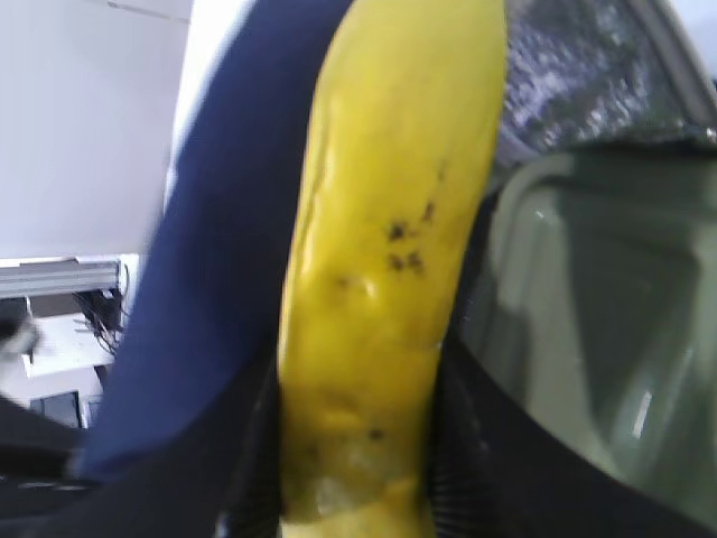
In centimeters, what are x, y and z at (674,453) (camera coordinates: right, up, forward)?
(13.8, -9.0, 24.3)

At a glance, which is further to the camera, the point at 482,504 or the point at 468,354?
the point at 468,354

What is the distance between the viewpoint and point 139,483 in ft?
0.216

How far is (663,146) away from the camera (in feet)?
0.799

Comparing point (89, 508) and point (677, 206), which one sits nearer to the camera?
point (89, 508)

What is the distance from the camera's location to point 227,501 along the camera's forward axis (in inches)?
2.43

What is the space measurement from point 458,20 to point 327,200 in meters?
0.034

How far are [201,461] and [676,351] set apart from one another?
0.767ft

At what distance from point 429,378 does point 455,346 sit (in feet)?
0.046

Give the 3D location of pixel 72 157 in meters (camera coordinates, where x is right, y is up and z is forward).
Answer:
(-0.452, 0.142, 0.867)

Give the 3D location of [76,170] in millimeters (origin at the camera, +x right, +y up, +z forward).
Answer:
(-454, 124, 884)

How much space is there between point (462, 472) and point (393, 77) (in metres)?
0.059

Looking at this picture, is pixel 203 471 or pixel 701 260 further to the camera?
pixel 701 260

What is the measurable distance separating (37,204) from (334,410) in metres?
0.958

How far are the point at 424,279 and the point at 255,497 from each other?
4.0cm

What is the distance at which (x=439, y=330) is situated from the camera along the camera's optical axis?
0.093m

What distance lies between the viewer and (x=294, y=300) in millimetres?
90

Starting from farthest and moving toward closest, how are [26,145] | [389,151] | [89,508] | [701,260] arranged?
[26,145], [701,260], [389,151], [89,508]

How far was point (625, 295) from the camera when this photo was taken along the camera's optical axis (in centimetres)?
25.9

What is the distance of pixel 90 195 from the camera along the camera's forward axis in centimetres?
92.2

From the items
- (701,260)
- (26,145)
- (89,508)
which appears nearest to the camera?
(89,508)

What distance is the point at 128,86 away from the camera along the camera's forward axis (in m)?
0.836

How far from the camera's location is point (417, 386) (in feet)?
0.300
